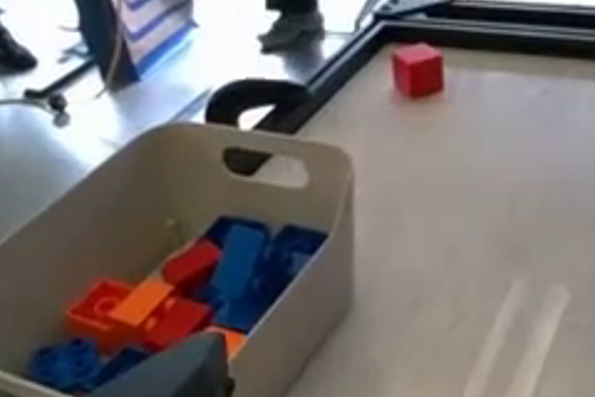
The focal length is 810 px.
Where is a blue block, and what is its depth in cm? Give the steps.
Position in the image: (63, 365)
Opposite edges: (30, 365), (100, 365)
Span in the image = 100 - 30 = 70 px
Actual span ≈ 3.6 cm
Distance from the camera = focal length * actual span / span in the image = 810 * 3.6 / 70 = 41.7 cm
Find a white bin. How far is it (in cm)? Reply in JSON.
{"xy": [162, 189], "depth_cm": 47.8}
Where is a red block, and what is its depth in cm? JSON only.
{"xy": [415, 63], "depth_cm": 61.9}
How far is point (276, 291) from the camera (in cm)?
41.4
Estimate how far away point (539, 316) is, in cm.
41.9
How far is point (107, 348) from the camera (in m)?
0.41
